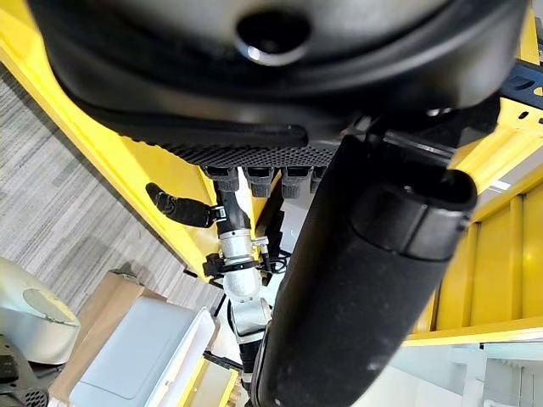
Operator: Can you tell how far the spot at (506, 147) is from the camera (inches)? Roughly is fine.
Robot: 11 inches
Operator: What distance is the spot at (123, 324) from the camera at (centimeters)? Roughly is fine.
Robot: 101 centimeters
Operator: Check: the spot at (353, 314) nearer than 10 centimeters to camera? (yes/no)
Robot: yes
